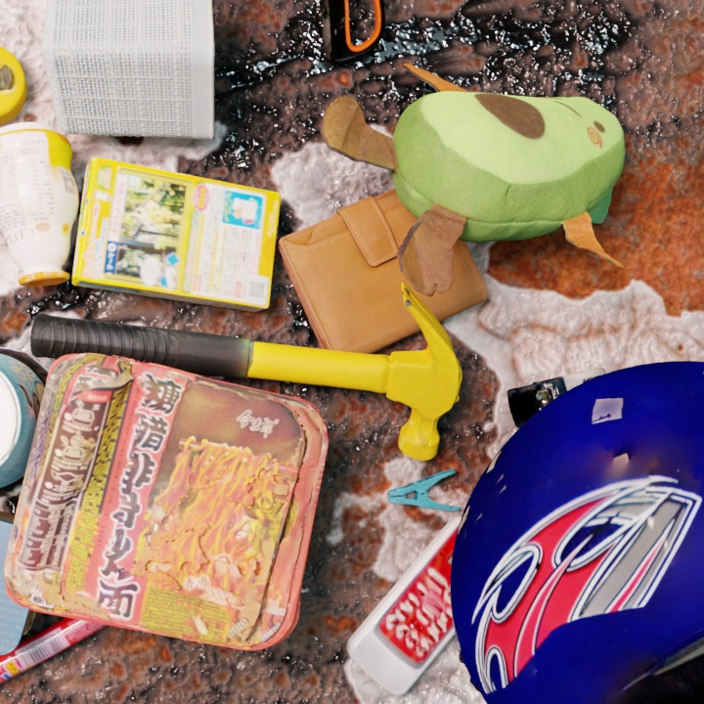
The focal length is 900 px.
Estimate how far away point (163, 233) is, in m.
0.620
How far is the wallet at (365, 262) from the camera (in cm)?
66.7
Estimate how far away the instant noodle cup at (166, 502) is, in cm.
58.4
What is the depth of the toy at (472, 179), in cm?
62.6
